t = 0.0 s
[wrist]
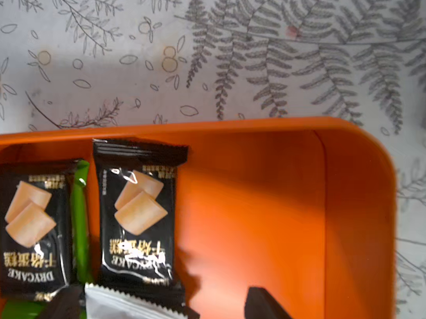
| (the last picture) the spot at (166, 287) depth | 143 millimeters. |
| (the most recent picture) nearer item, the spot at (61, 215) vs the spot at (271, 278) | The spot at (61, 215). |
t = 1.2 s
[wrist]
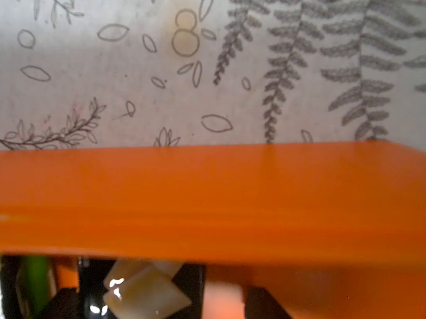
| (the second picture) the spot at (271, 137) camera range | 94 millimeters. |
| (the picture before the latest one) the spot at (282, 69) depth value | 149 millimeters. |
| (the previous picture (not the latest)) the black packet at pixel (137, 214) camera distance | 137 millimeters. |
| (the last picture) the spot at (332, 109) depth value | 93 millimeters. |
